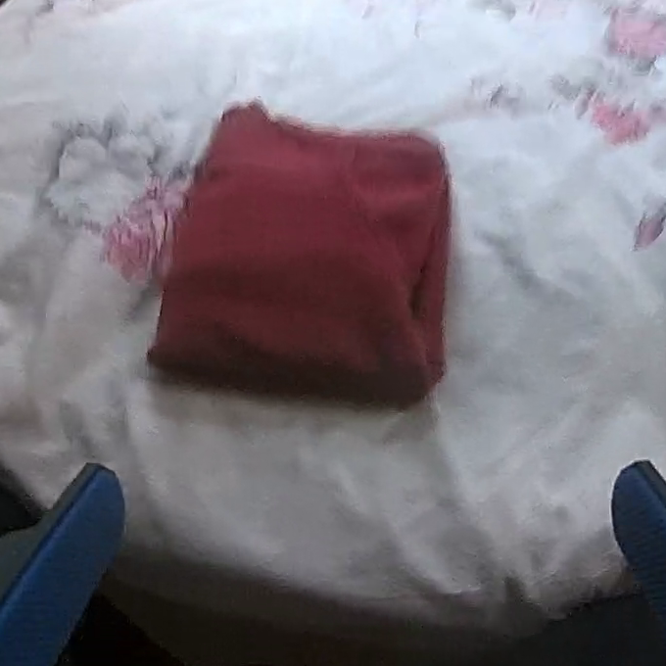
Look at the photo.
Compute the depth of the red garment @ <309, 258> in camera coordinates.
Approximately 0.487 m.
How wide is the red garment @ <309, 258> from the gripper's point of view?
Approximately 0.236 m.
